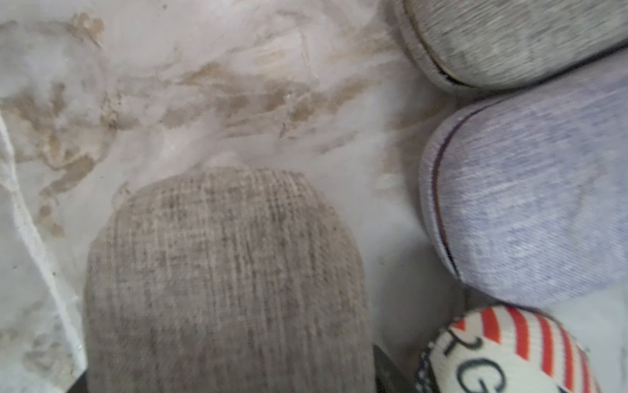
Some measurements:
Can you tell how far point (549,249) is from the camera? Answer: 11.8 cm
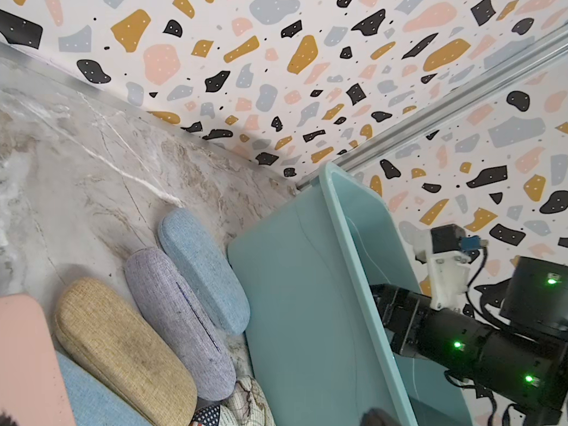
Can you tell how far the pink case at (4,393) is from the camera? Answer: 17.2 cm
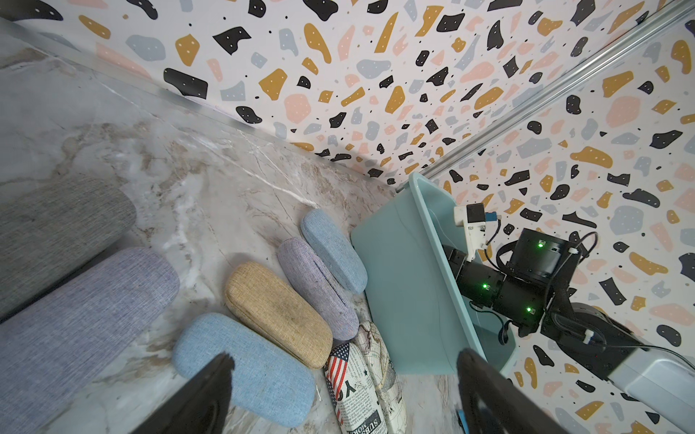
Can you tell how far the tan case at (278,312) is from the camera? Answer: 28.6 cm
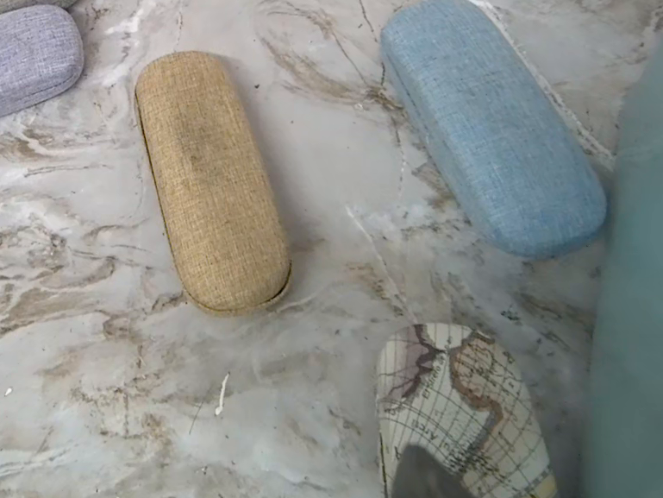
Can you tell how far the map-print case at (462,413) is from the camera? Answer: 26.6 cm
